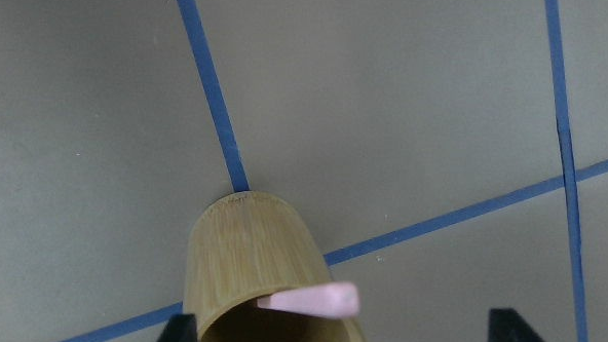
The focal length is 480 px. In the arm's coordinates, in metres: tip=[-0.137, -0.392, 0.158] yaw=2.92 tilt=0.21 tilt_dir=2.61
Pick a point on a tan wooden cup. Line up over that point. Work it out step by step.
Tan wooden cup: at (253, 249)
Spot straight below the gripper: (321, 287)
Offset right in the picture ≈ -0.022 m
Offset up in the picture ≈ -0.002 m
Picture right, in the arm's axes = (cos(yaw), sin(yaw)) = (cos(2.92), sin(2.92)) = (-0.976, 0.220)
Picture up, in the arm's axes = (-sin(yaw), cos(yaw)) = (-0.220, -0.976)
Move = offset right × picture right + offset up × picture up = -0.022 × (-0.976, 0.220) + (-0.002) × (-0.220, -0.976) = (0.022, -0.003) m
Target = tip + move = (-0.137, -0.392) + (0.022, -0.003) = (-0.115, -0.395) m
Distance to move = √(0.022² + (-0.003)²) = 0.022 m
Already lined up (within 0.02 m)? 0.022 ≥ 0.02, so no
